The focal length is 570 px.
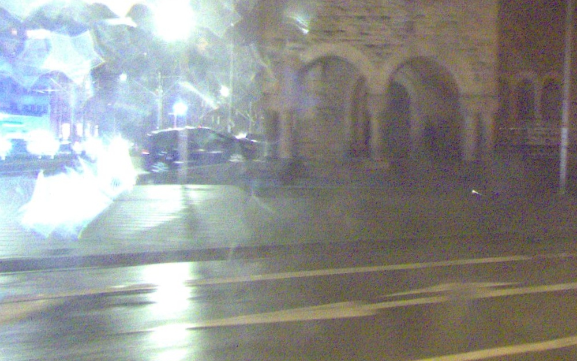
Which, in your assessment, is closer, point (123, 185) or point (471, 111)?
point (123, 185)

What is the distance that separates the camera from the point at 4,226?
9.53 m

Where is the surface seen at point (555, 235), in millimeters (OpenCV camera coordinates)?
(4412, 903, 8973)

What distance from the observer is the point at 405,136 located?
22469 mm

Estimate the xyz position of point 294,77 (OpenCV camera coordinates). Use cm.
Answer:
(19, -294, 1690)

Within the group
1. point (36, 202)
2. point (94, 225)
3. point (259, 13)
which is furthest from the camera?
point (259, 13)

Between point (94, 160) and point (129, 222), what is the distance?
835 centimetres

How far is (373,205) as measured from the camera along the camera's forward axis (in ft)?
36.2

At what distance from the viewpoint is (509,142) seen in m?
22.2

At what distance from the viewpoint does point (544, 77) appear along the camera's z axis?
72.2 ft

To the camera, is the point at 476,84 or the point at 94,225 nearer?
the point at 94,225

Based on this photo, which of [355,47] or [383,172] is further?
[355,47]

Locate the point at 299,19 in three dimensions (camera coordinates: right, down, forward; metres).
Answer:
(0.32, -4.54, 16.64)

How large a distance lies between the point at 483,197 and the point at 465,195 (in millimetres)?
523

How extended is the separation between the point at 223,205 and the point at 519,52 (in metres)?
16.0

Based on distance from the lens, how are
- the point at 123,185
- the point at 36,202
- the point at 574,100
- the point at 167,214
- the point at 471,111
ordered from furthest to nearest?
1. the point at 574,100
2. the point at 471,111
3. the point at 123,185
4. the point at 36,202
5. the point at 167,214

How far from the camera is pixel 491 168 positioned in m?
14.2

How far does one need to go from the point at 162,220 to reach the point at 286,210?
218cm

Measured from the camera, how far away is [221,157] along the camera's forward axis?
67.9 feet

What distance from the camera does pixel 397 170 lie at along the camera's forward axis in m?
15.2

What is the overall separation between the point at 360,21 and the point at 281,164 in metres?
4.73

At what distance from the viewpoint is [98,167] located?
56.4ft

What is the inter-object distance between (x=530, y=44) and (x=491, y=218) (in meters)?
14.8
